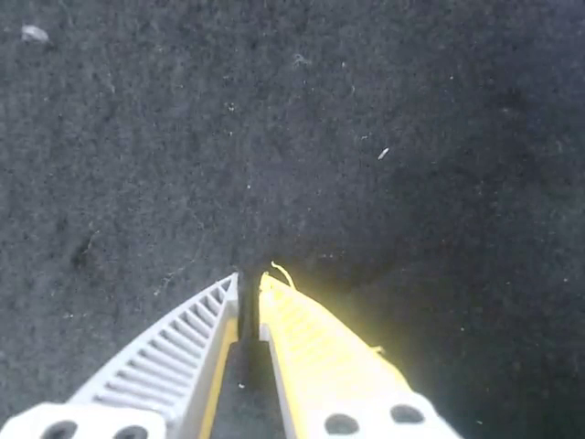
### Work out how far point column 223, row 119 is from the camera's viewpoint.
(A) 13 cm
(B) 6 cm
A

### Tell me the distance between the camera and point column 359, row 212.
(A) 7 cm
(B) 52 cm
(C) 13 cm
(D) 26 cm
C

### What's the distance between point column 359, row 212 and point column 223, row 119?
(A) 5 cm
(B) 3 cm
A

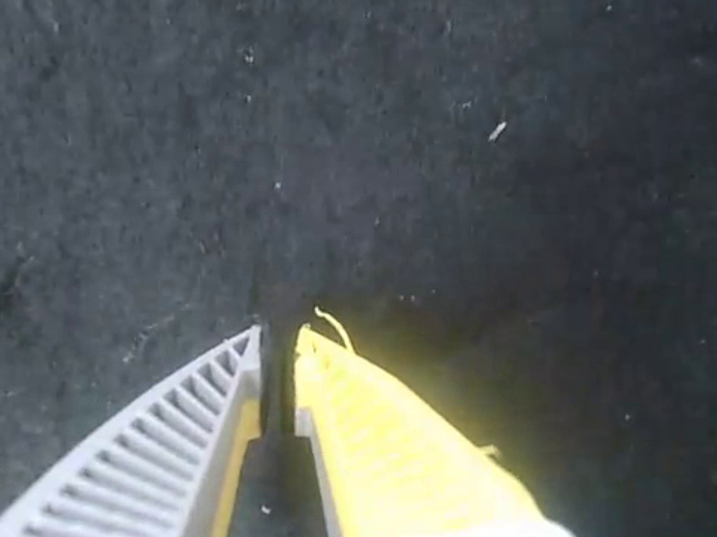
### Work out how far point column 604, row 214 is from the camera's viewpoint.
(A) 7 cm
(B) 10 cm
(C) 5 cm
(D) 14 cm
D

### Tell me the distance between the camera and point column 324, row 108.
(A) 14 cm
(B) 9 cm
(C) 6 cm
(D) 22 cm
A

### What's the distance between point column 324, row 108 and point column 378, row 297?
(A) 4 cm
(B) 2 cm
A

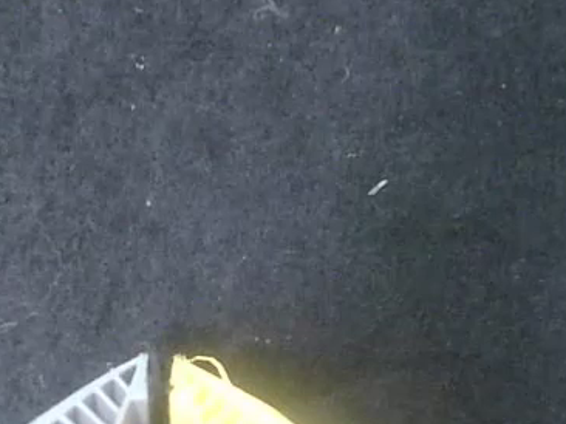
### Work out how far point column 243, row 99 is from the camera's viewpoint.
(A) 10 cm
(B) 15 cm
(C) 5 cm
(D) 7 cm
B

### Tell me the distance between the camera and point column 484, row 378.
(A) 7 cm
(B) 14 cm
B

### What's the distance between point column 540, row 53 and point column 274, row 234?
(A) 7 cm
(B) 3 cm
(C) 4 cm
A

